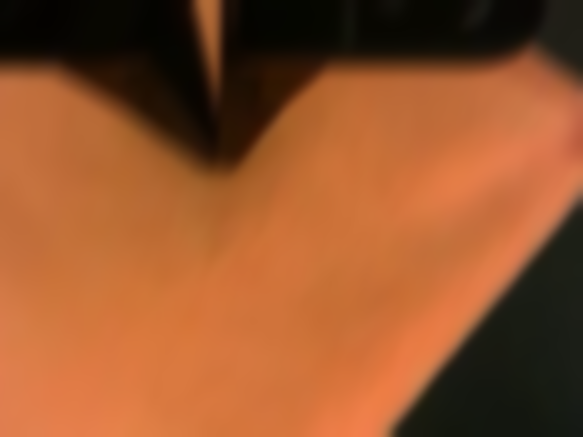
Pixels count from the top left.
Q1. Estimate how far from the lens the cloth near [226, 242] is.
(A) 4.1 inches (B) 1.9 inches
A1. (A)

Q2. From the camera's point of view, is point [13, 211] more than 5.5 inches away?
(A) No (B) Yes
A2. (A)

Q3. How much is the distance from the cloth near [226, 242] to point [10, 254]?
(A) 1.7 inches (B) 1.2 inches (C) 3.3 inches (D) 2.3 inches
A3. (D)

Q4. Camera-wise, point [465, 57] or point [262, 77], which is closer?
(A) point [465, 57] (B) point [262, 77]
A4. (A)

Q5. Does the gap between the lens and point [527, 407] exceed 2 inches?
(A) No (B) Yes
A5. (B)

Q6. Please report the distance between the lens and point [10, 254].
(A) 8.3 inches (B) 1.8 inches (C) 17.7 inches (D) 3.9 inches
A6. (D)

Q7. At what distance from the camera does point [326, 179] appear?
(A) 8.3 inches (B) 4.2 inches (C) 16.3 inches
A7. (B)

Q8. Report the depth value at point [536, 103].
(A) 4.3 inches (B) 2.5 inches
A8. (A)

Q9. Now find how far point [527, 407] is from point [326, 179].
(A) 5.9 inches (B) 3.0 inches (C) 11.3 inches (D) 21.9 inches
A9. (B)

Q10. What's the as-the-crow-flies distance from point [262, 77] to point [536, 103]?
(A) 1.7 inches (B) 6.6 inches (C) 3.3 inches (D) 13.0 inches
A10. (C)

